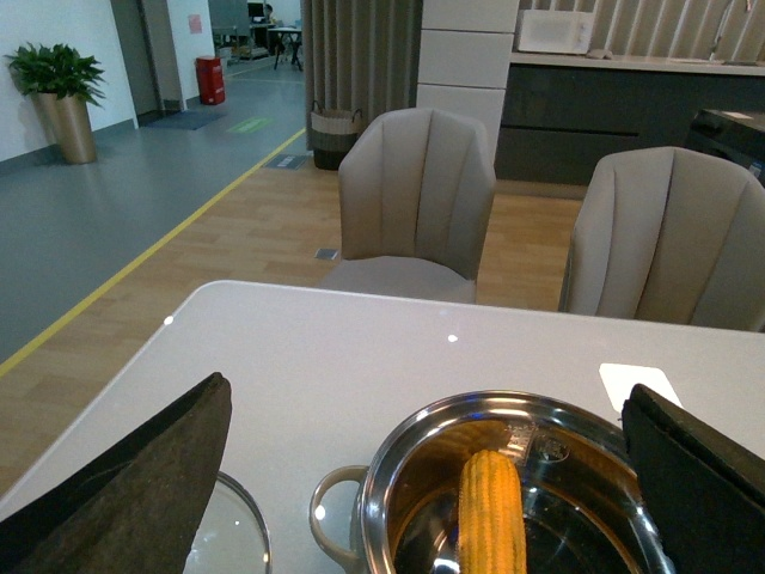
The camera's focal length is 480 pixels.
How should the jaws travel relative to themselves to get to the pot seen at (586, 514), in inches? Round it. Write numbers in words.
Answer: Right by six inches; down by eleven inches; forward by seven inches.
